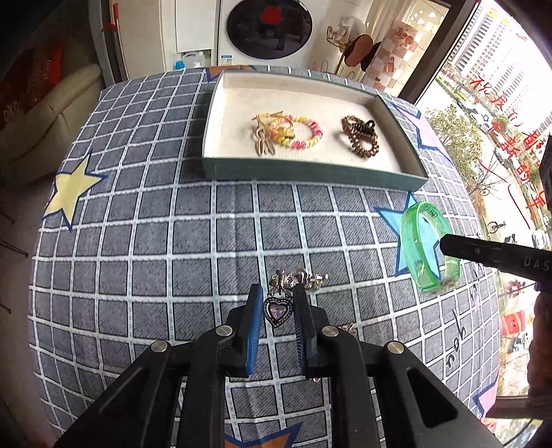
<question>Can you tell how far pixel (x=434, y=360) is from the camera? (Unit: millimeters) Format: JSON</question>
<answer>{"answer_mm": 149}</answer>
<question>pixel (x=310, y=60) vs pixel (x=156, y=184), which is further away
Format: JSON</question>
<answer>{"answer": "pixel (x=310, y=60)"}</answer>
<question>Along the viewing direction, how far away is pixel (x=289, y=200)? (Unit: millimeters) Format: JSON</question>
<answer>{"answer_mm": 191}</answer>
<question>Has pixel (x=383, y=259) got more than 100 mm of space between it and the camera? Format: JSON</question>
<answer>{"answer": true}</answer>
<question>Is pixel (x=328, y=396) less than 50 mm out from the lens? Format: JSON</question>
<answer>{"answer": false}</answer>
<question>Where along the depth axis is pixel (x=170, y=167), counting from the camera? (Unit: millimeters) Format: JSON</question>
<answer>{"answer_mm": 187}</answer>
